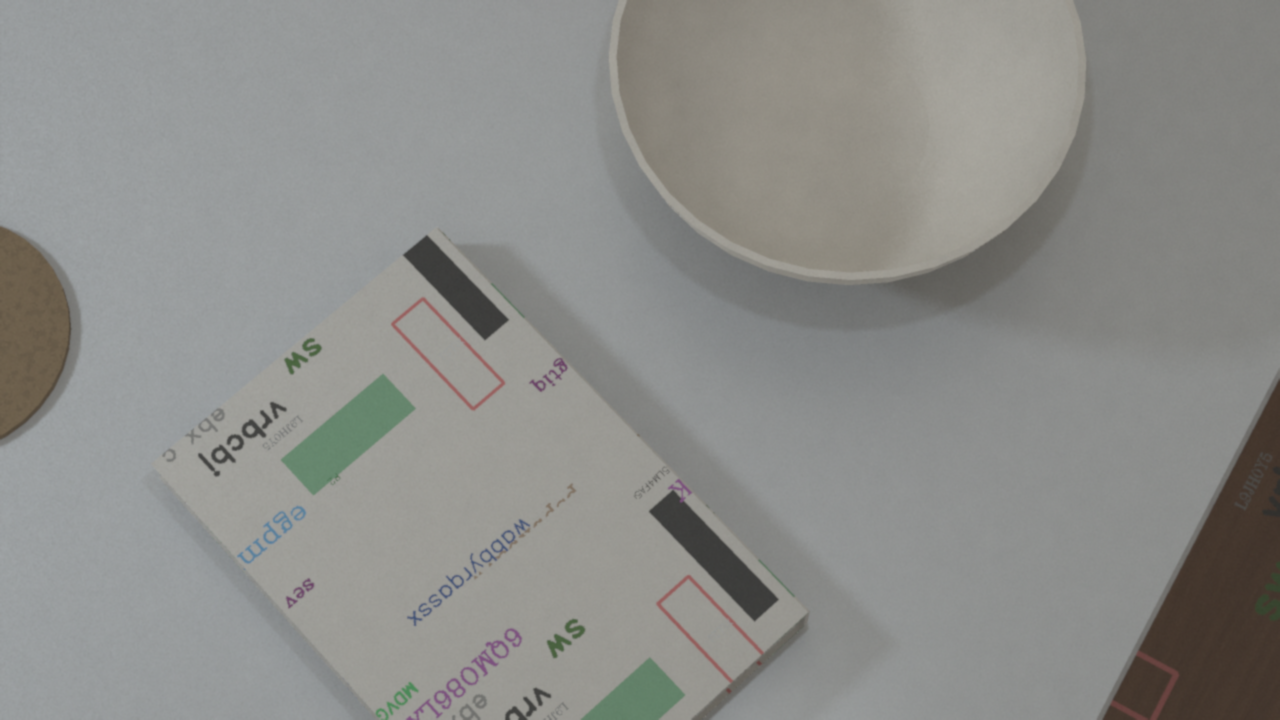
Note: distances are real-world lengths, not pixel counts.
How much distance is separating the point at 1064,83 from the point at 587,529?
0.26 meters

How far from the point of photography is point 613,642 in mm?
1007

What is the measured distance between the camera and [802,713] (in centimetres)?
101.6

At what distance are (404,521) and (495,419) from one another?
0.175ft

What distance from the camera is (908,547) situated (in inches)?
40.88

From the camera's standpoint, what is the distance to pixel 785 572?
1035 mm

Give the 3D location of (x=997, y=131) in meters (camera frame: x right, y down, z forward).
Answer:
(0.144, -0.092, 1.079)

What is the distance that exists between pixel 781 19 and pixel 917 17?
0.06 metres

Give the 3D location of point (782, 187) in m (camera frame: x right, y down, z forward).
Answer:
(0.058, -0.070, 1.086)

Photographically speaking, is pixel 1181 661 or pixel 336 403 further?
pixel 1181 661

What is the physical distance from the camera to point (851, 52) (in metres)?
1.11

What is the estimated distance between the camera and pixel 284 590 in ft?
3.33

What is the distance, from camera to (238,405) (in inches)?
40.93

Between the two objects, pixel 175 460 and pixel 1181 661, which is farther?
pixel 1181 661

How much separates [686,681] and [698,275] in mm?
172

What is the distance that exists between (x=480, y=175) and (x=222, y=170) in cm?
10.6

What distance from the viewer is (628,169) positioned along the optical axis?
1.09 metres

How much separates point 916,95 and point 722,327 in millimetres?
129

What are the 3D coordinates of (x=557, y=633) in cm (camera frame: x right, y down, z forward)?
(-3.1, 10.3, 100.8)

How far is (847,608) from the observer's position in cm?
103.0

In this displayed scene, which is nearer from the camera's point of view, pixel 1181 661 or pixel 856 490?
pixel 856 490
